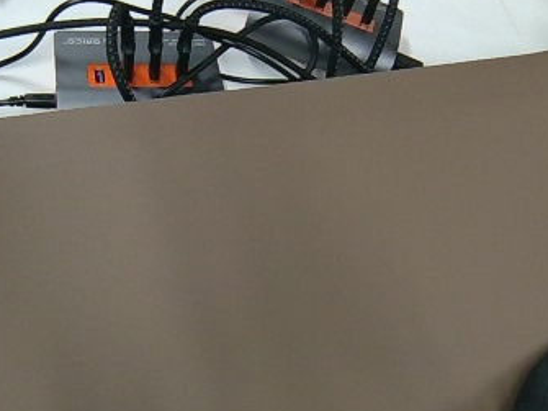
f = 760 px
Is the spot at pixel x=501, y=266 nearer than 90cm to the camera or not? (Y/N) Y
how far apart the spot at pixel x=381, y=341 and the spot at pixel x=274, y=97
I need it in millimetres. 129
